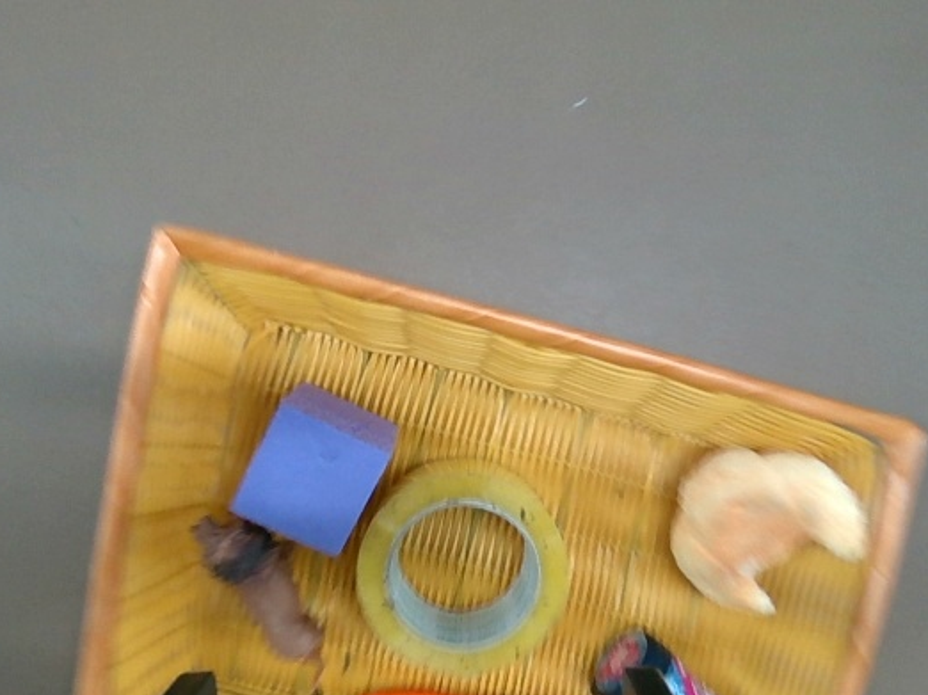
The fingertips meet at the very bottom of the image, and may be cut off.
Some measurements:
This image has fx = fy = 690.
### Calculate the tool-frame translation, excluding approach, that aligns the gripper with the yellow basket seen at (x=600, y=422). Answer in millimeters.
89 right and 37 up

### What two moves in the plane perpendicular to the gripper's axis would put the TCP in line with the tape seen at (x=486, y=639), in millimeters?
23 right and 80 down

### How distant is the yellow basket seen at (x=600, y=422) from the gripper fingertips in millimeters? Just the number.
256

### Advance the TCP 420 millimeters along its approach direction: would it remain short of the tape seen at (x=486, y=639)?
Nope.

